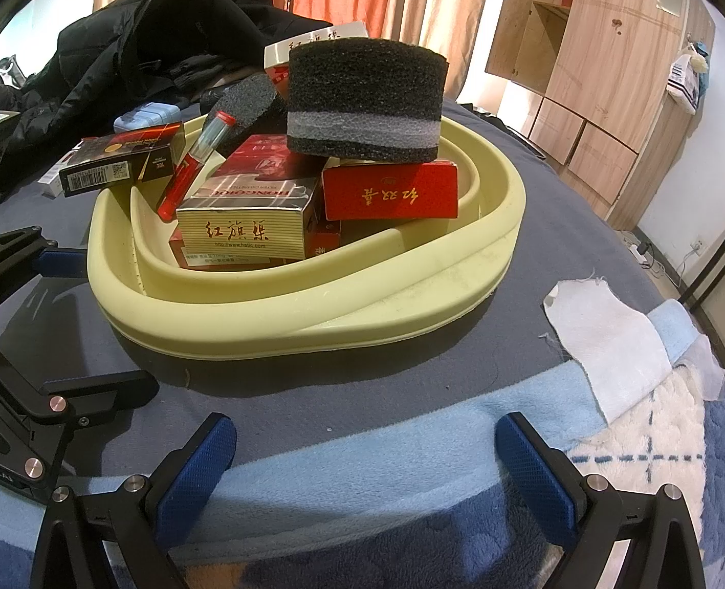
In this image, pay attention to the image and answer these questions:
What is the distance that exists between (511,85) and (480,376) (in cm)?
250.7

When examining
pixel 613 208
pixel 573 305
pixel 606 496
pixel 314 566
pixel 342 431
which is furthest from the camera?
pixel 613 208

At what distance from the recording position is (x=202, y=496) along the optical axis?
81mm

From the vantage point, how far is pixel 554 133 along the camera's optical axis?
1.565 metres

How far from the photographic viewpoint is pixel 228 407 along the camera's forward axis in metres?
0.123

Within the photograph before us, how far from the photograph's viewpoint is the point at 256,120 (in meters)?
0.209

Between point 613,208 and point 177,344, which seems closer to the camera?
point 177,344

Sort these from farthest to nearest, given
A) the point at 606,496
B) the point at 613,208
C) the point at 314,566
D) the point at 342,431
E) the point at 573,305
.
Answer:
the point at 613,208, the point at 573,305, the point at 342,431, the point at 314,566, the point at 606,496

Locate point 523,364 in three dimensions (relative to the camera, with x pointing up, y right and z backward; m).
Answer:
(-0.032, 0.078, -0.139)

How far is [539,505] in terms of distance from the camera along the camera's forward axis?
0.070 meters

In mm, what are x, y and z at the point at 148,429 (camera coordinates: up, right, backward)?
(-58, -99, -113)

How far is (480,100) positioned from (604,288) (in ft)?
8.620

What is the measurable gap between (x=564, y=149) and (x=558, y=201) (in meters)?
1.836

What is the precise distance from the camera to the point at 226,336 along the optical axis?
0.328 feet

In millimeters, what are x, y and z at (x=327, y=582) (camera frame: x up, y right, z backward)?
(-100, -13, -79)

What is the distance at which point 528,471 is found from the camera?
81mm

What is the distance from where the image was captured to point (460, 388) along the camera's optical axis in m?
0.132

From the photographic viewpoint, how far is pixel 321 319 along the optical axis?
10.4 centimetres

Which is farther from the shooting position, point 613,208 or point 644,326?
point 613,208

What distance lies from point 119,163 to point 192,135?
0.091m

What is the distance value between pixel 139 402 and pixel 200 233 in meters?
0.086

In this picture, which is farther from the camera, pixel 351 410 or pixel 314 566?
pixel 351 410

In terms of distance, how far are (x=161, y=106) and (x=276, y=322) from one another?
415 millimetres
